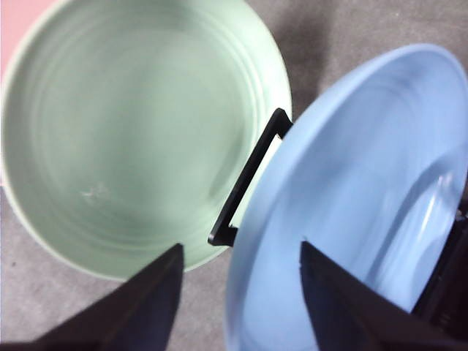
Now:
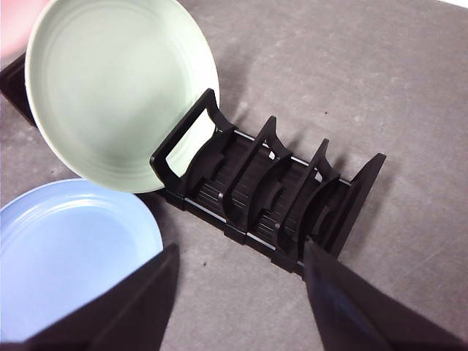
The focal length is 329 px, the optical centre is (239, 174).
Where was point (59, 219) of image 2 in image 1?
hidden
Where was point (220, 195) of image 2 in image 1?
hidden
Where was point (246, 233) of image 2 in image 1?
hidden
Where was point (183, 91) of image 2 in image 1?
[240, 102]
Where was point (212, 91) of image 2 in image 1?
[282, 111]
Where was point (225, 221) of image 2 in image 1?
hidden
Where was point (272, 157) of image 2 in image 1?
hidden
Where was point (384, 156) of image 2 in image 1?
out of view
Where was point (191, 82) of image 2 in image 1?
[250, 86]
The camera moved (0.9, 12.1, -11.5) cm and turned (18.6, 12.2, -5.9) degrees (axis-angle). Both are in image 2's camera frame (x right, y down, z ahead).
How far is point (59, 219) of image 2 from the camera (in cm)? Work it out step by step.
Match in image 1: hidden, so can't triangulate
Estimated depth ~ 35.6 cm
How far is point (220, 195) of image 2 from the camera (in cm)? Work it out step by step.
Match in image 1: hidden, so can't triangulate
Estimated depth ~ 29.0 cm
